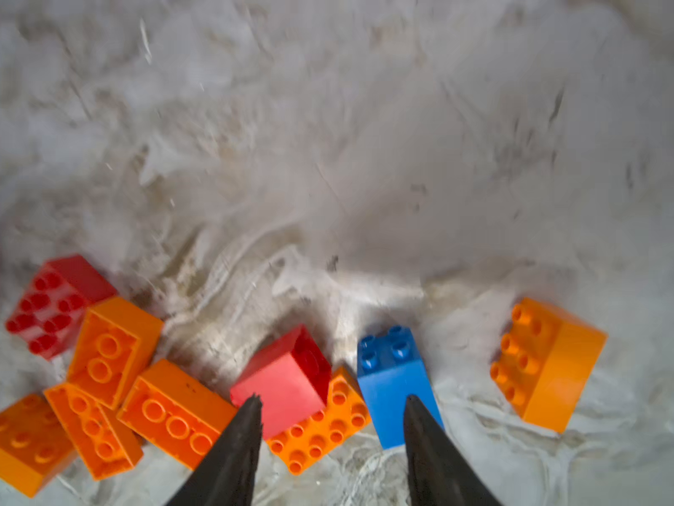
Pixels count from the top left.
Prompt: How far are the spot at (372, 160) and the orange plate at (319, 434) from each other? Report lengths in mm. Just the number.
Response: 147

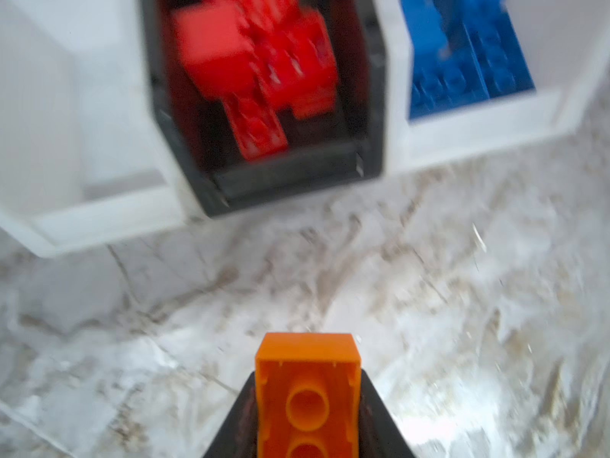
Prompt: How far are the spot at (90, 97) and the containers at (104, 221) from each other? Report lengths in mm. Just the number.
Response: 125

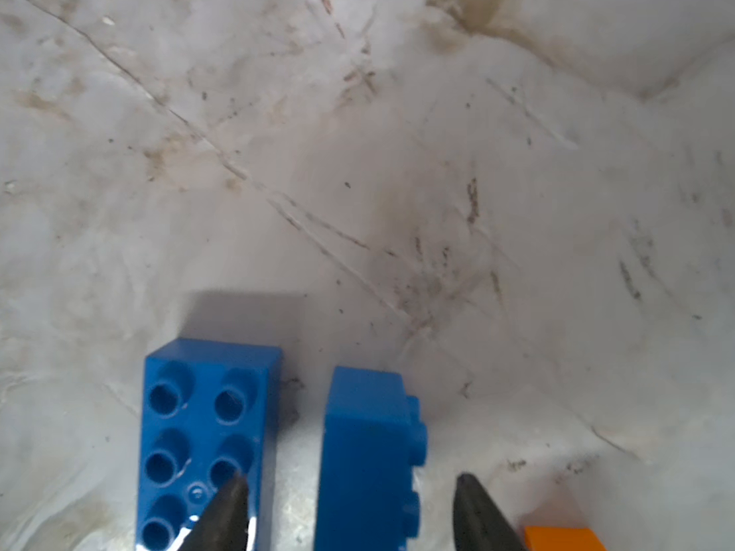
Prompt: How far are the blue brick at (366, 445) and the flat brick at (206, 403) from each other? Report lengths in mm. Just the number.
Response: 42

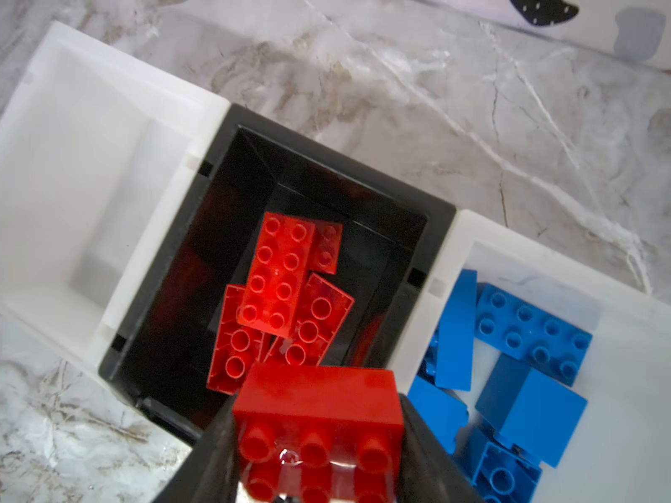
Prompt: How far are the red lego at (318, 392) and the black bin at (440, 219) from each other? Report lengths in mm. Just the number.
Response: 85

